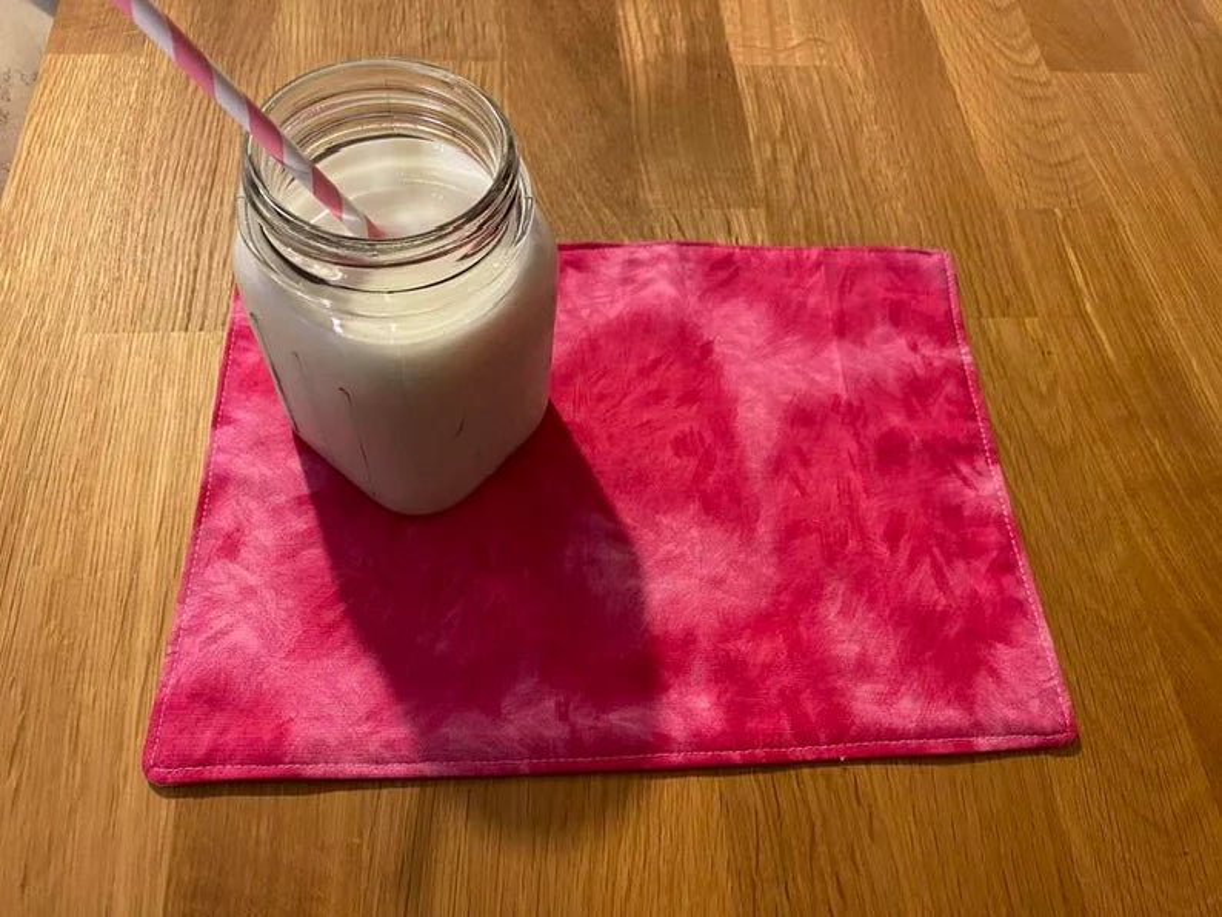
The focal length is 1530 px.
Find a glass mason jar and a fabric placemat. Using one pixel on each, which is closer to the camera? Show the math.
Glass mason jar: at (410, 294), depth ≈ 39.4 cm
Fabric placemat: at (637, 551), depth ≈ 45.6 cm
Depths: 39.4 < 45.6
Closer to the camera: glass mason jar
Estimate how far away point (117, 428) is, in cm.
46.5
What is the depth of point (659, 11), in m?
0.58
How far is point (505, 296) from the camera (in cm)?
40.3
